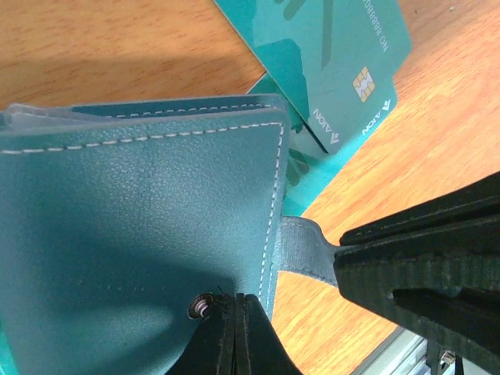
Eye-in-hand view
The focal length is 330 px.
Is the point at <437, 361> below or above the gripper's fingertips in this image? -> The point at <437, 361> appears below the gripper's fingertips in the image.
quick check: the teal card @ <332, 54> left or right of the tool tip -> Right!
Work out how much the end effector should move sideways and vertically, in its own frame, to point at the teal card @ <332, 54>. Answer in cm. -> It's 3.1cm to the right and 6.8cm up.
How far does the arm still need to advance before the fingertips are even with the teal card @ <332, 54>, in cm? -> 4.5cm from the fingertips.
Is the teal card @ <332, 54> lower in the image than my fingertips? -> No.
